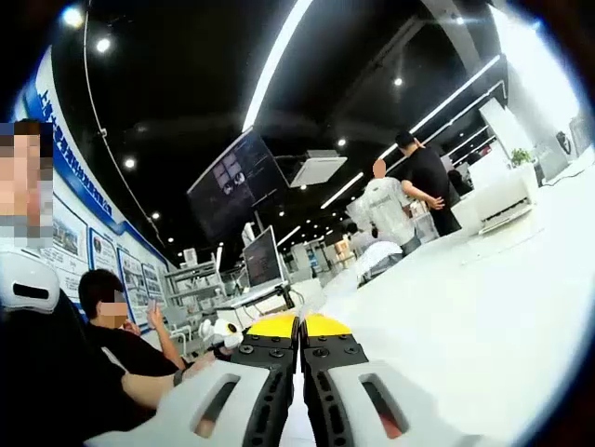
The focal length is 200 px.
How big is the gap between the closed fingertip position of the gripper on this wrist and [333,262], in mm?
5161

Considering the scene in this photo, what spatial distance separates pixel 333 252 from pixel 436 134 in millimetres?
4402

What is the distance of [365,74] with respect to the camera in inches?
79.25

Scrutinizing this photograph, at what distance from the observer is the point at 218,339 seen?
26.5 cm

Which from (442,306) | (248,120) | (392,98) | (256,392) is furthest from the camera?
(392,98)

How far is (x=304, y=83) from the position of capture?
2006 mm

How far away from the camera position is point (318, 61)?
67.47 inches

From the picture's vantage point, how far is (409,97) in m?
2.529

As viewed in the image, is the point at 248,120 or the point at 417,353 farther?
the point at 248,120

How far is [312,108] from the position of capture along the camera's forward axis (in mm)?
2478

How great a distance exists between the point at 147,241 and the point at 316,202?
180.28 inches

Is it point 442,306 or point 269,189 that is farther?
point 269,189

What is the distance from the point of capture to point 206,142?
2366 mm

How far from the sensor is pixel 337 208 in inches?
224.56

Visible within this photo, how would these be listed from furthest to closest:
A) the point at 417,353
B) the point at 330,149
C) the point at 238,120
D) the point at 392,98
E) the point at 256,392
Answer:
the point at 330,149
the point at 392,98
the point at 238,120
the point at 417,353
the point at 256,392

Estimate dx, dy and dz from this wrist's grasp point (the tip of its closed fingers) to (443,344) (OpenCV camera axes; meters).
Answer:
(0.176, 0.096, 0.037)

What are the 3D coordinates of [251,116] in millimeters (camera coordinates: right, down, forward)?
(-498, -1169, 1816)

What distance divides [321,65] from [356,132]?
173.6cm

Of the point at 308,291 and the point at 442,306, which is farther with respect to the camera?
the point at 308,291

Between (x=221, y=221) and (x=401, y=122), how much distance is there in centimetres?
398.9

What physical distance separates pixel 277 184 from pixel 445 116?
16.886ft

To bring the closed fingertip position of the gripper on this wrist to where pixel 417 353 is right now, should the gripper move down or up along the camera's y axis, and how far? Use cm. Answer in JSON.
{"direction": "down", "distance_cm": 11.2}

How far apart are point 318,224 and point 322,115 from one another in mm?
3238

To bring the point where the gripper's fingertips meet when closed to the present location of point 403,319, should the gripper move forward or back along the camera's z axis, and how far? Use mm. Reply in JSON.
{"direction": "forward", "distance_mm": 176}

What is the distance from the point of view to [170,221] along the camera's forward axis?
3647 mm

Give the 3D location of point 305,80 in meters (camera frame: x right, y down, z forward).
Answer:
(0.090, -1.827, 1.959)

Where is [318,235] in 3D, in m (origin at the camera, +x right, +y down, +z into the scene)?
(0.560, 0.236, 5.413)
